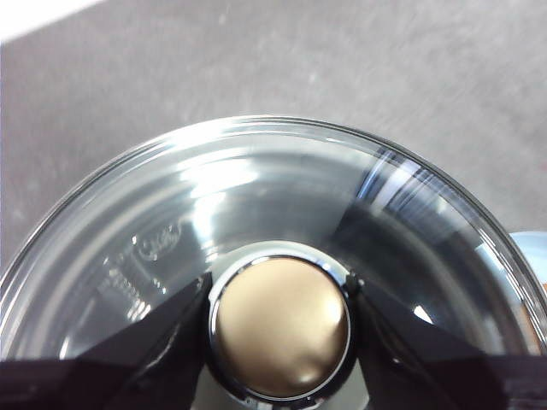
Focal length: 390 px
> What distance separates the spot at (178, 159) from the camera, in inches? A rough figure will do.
7 in
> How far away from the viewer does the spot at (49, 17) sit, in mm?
477 mm
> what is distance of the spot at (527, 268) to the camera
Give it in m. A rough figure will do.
0.15 m
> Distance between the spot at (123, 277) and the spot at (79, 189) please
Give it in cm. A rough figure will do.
4 cm
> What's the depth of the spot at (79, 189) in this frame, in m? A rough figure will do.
0.16 m
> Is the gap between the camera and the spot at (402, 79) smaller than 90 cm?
yes
